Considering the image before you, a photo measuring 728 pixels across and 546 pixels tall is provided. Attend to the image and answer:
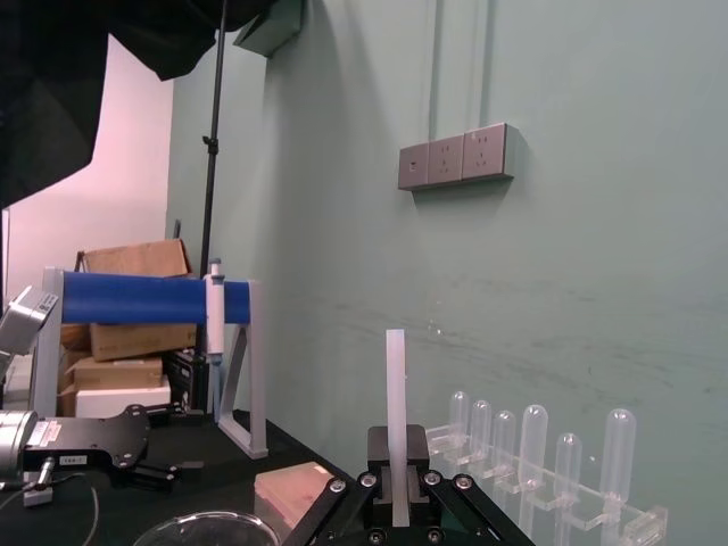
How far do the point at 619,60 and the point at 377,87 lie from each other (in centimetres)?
57.7

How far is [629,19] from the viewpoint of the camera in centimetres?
63.9

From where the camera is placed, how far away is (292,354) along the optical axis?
4.421ft

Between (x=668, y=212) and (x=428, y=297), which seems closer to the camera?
(x=668, y=212)

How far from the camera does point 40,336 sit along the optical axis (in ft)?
1.772

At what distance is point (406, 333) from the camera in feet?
3.180

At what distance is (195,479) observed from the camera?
41.9 centimetres

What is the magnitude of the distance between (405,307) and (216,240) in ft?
3.899

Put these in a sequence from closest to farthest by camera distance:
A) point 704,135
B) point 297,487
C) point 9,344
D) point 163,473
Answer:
point 9,344, point 163,473, point 297,487, point 704,135

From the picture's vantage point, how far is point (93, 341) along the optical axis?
5.641 ft

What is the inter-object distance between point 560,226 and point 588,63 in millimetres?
253

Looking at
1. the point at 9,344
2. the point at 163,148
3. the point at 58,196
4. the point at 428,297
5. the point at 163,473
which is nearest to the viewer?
the point at 9,344

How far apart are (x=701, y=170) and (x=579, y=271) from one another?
199 mm

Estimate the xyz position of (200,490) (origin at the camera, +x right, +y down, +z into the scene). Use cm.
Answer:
(-21.9, 27.5, 58.1)

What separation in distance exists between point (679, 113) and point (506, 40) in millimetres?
340

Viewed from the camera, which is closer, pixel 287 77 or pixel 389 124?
pixel 389 124

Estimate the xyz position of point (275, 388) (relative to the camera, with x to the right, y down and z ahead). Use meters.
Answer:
(-0.295, 0.344, 1.424)

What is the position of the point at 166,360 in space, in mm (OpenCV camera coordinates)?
(-834, 330, 1842)

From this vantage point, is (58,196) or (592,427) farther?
(58,196)

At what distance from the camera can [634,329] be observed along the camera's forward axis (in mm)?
616

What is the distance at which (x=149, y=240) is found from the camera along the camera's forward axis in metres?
2.552

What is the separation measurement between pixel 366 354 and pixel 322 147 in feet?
1.965

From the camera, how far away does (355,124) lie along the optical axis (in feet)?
3.759
